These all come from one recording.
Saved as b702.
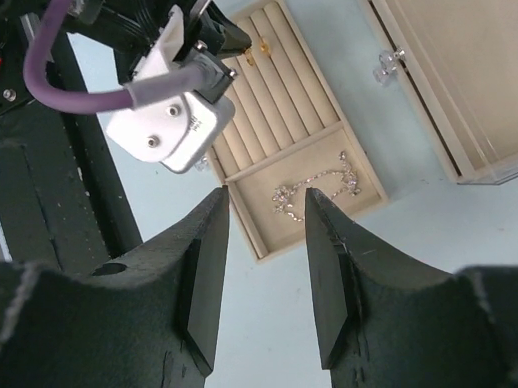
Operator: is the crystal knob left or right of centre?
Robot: right
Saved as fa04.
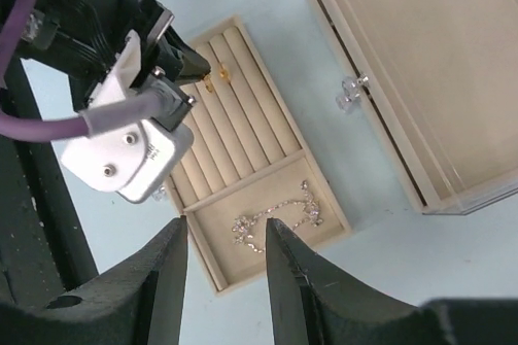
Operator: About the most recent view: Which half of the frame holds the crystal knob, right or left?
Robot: right
